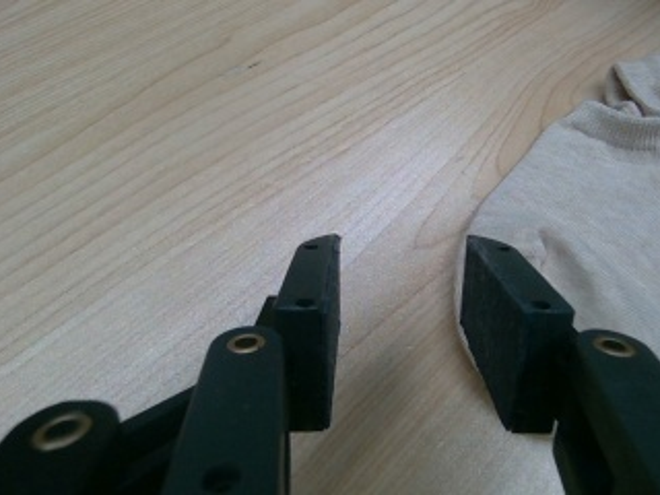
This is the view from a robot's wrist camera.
Relative to the camera, the spot at 180,124 is deeper than the spot at 421,417 by 5.4 cm.
